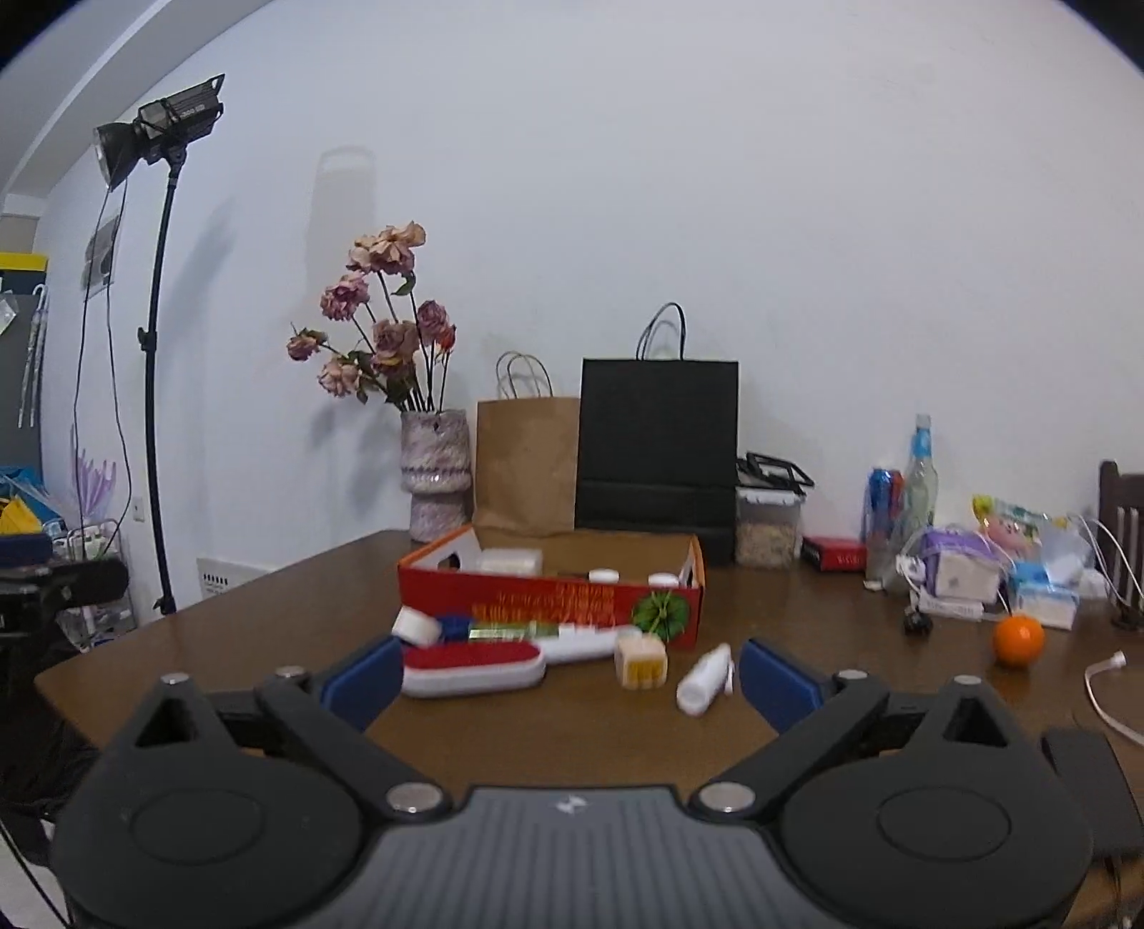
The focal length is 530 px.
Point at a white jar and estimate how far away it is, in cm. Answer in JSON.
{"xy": [417, 626], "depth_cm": 48.0}
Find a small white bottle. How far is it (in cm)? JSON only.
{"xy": [705, 679], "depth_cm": 41.9}
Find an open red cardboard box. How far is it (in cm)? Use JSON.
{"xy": [551, 597], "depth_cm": 54.3}
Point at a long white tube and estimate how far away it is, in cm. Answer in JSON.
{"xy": [587, 644], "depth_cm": 50.2}
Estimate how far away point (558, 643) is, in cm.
49.7
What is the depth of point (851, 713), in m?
0.073
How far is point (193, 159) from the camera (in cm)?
111.7
